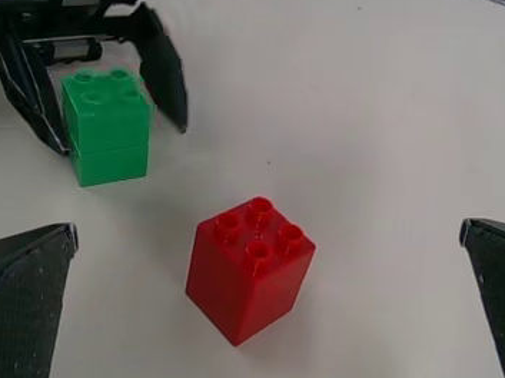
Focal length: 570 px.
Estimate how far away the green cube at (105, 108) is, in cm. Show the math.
Physical size ≈ 3.5 cm
Edges: (64, 116), (144, 101)
Apparent size = √((144 − 64)² + (116 − 101)²) = 81 px
Depth = focal length × physical size / apparent size = 570 × 3.5 / 81 = 24.6 cm
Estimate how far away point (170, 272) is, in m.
0.226
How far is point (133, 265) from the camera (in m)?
0.225
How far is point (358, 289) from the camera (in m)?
0.234
